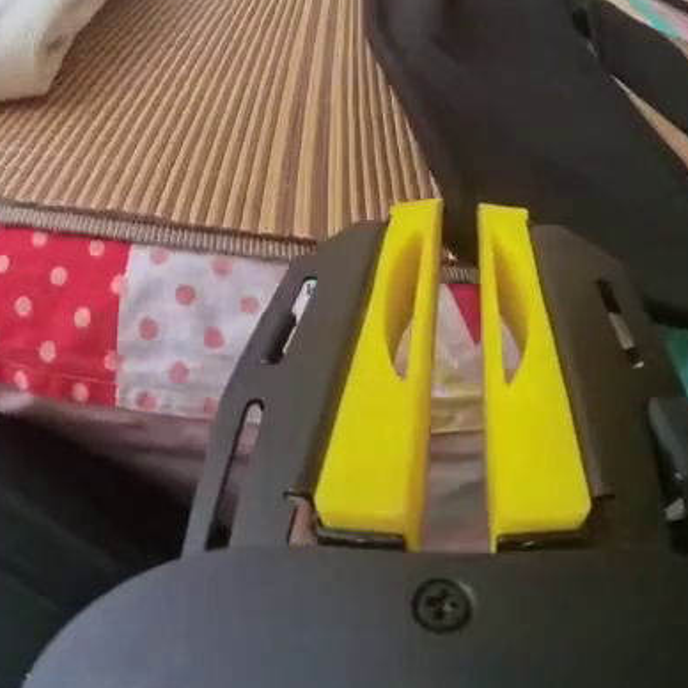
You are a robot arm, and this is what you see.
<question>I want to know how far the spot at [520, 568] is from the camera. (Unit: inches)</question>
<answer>2.2in</answer>
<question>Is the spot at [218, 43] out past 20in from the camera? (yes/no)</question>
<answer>no</answer>
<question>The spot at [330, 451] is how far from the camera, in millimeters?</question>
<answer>77mm</answer>
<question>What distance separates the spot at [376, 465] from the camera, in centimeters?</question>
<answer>7.4cm</answer>
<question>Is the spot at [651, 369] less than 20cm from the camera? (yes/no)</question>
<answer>yes</answer>
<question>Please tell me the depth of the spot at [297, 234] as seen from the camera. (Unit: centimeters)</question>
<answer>25.9cm</answer>
